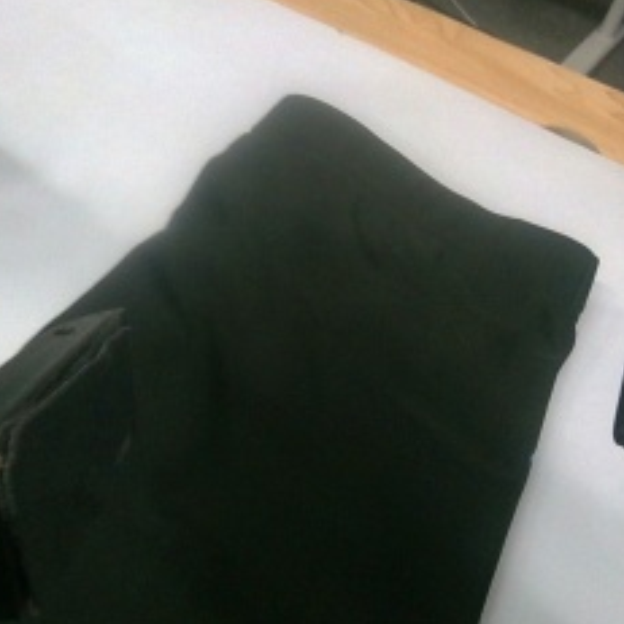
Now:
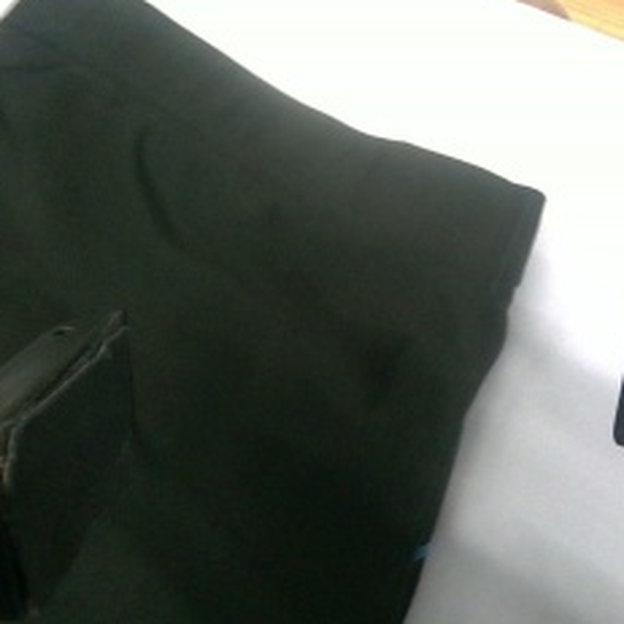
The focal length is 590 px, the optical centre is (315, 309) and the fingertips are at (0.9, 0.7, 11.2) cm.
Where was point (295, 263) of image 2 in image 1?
[457, 289]
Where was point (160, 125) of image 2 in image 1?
[369, 196]
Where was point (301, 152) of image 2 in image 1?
[463, 223]
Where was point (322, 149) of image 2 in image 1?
[470, 219]
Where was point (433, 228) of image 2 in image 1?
[539, 273]
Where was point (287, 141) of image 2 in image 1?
[448, 213]
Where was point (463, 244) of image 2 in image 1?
[556, 284]
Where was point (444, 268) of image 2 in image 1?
[545, 297]
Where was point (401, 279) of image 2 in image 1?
[520, 302]
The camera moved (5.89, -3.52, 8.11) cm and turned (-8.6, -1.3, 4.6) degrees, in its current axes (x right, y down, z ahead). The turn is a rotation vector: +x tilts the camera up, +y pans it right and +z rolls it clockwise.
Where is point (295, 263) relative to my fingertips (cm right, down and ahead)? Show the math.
Same point in image 1: (457, 289)
Lens distortion: small
Corrected for the turn = (457, 289) rotated by (8.6, 1.3, -4.6) degrees = (468, 187)
Shift in x = 468 - 295 = 173 px
Pixels from centre = 468 - 315 = 153 px
Depth = (focal length × move right - pixels from centre × move ahead) / shift = (590 × 5.89 - 153 × 8.11) / 173 = (3475.1 - 1240.83) / 173 = 2234.27 / 173 = 12.9 cm
Right of the camera = (x - centre x) × depth / focal length = (295 - 315) × 12.9 / 590 = -0.4 cm
Down from the camera = (y - centre y) × depth / focal length = (263 - 309) × 12.9 / 590 = -1.0 cm
From the fingertips = (right, down, depth) - fingertips = (-0.4, -1.0, 12.9) - (0.9, 0.7, 11.2) = (-1.3, -1.7, 1.7) cm
Is that point where the fingertips would close? no
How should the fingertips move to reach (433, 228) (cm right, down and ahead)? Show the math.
Same point in image 1: (539, 273)
Lens distortion: small
Corrected for the turn = (539, 273) rotated by (8.6, 1.3, -4.6) degrees = (553, 163)
Shift in x = 553 - 433 = 120 px
Pixels from centre = 553 - 315 = 238 px
Depth = (focal length × move right - pixels from centre × move ahead) / shift = (590 × 5.89 - 238 × 8.11) / 120 = (3475.1 - 1930.18) / 120 = 1544.92 / 120 = 12.9 cm
Right of the camera = (x - centre x) × depth / focal length = (433 - 315) × 12.9 / 590 = 2.6 cm
Down from the camera = (y - centre y) × depth / focal length = (228 - 309) × 12.9 / 590 = -1.8 cm
From the fingertips = (right, down, depth) - fingertips = (2.6, -1.8, 12.9) - (0.9, 0.7, 11.2) = (1.7, -2.5, 1.7) cm
Is that point where the fingertips would close? no
